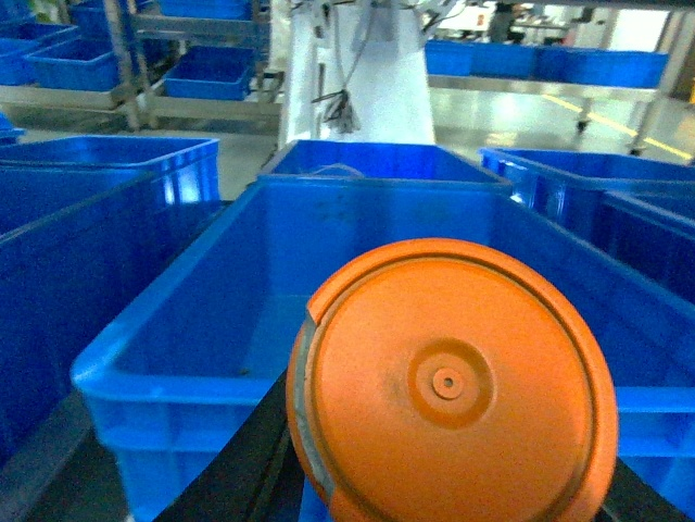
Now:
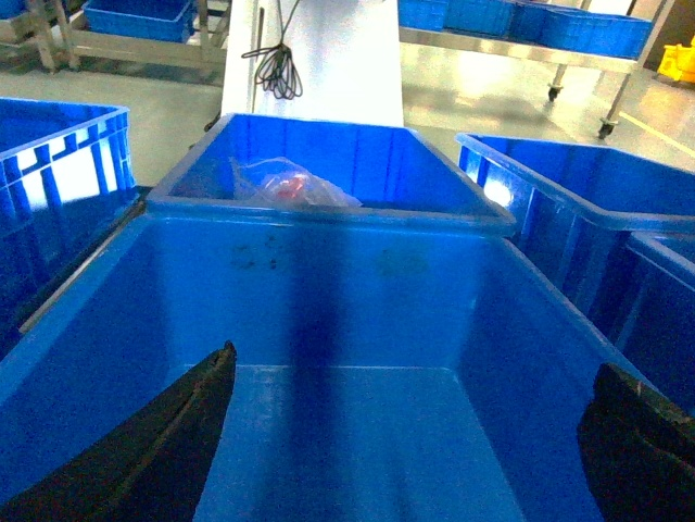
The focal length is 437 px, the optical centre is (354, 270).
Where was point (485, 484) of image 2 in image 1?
hidden
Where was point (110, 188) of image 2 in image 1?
[206, 198]
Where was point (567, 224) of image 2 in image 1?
[560, 194]
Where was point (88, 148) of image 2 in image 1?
[195, 164]
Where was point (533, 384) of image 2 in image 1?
hidden
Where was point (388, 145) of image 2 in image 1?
[421, 158]
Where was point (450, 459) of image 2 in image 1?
hidden
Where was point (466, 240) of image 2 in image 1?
[476, 196]
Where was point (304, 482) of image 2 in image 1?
hidden
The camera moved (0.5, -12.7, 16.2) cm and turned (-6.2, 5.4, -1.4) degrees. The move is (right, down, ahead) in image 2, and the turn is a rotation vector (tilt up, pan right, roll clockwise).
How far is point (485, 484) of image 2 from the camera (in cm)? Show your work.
Same point in image 1: hidden, so can't triangulate
Estimated depth ~ 35.4 cm
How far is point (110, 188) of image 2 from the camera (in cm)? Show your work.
Same point in image 1: (206, 198)
Lens distortion: small
Without the rotation = (206, 198) rotated by (6.2, -5.4, 1.4) degrees = (156, 140)
Parallax in y = 140 - 188 = -48 px
Pixels from centre = 140 - 270 = -130 px
Depth = (focal length * move down - pixels from centre * move ahead) / parallax = (437 * (-12.7) - (-130) * 16.2) / (-48) = (-5549.9 - (-2106)) / (-48) = -3443.9 / (-48) = 71.7 cm
